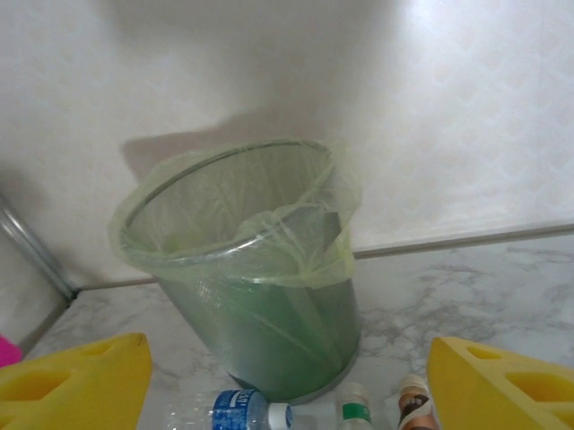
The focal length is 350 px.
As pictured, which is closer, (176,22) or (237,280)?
(237,280)

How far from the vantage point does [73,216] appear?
0.762 metres

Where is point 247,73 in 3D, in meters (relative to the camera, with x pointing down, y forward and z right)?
(-0.217, 0.528, -0.058)

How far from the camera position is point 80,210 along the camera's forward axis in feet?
2.459

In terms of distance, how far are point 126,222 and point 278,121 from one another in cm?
28.0

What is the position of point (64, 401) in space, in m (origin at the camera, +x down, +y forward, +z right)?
(0.032, 0.060, -0.038)

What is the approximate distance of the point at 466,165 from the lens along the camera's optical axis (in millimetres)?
562

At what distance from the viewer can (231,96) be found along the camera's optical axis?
0.552m

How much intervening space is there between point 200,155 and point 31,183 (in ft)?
1.476

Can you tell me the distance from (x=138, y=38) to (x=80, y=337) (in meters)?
0.593

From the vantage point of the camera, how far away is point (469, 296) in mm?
528

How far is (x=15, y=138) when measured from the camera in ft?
2.184

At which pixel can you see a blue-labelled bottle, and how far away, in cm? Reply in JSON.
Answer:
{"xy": [235, 415], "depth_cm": 41.7}

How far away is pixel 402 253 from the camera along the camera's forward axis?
0.651m

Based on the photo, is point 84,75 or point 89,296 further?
point 89,296

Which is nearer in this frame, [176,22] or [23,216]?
[176,22]

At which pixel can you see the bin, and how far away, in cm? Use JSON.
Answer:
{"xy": [261, 270], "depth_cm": 32.1}

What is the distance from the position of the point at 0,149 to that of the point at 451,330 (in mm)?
868

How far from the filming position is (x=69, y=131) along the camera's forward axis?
63.5 centimetres
